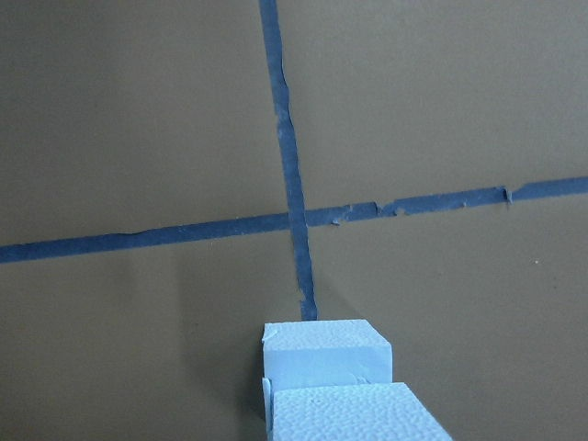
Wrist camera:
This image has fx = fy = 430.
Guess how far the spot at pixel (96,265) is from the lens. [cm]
Around 24.3 cm.
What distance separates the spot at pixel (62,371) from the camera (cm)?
Around 24.2 cm.
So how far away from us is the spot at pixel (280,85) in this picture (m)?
Around 0.246 m.
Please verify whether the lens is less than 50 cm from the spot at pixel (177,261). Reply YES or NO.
YES.
